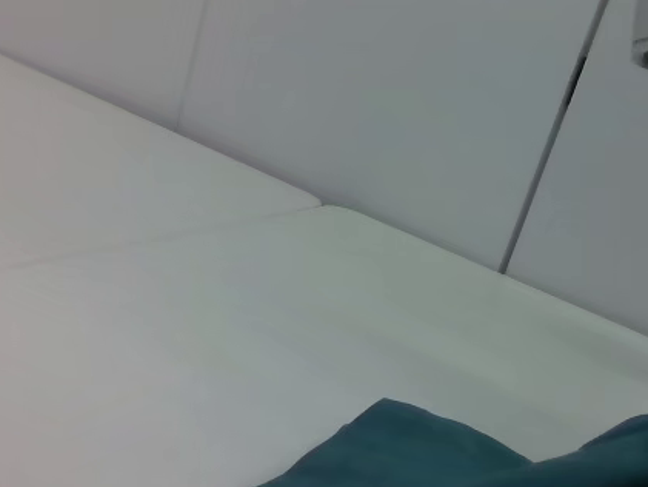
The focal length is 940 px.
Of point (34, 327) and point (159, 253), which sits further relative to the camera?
point (159, 253)

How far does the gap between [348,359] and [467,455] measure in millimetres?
124

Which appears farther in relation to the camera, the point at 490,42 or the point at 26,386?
the point at 490,42

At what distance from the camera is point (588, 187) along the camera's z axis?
2.618ft

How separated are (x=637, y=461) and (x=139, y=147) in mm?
640

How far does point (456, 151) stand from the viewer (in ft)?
2.79

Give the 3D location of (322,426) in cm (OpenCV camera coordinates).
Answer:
(-0.1, 9.3, 47.6)

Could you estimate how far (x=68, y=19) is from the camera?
1043 mm

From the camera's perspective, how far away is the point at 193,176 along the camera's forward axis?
85.4cm

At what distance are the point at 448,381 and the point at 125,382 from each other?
20.9 centimetres

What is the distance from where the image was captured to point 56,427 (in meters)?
0.41

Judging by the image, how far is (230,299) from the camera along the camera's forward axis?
60.1 cm

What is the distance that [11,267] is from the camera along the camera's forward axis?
21.86 inches

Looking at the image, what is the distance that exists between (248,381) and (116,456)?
11.2cm

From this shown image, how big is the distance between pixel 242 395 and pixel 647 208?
1.451 feet

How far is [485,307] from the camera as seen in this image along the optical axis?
0.74 meters

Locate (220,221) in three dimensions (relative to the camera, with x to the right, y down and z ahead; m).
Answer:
(-0.083, -0.018, 0.754)

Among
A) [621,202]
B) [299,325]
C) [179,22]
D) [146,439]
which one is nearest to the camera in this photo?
[146,439]

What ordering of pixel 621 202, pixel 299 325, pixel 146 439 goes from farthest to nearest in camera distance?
pixel 621 202, pixel 299 325, pixel 146 439

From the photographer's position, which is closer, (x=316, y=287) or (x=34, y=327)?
(x=34, y=327)

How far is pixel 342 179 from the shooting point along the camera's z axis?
91.2 cm

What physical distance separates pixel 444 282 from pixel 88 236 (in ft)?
0.95

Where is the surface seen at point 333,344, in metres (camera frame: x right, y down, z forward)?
(0.006, 0.063, 0.580)
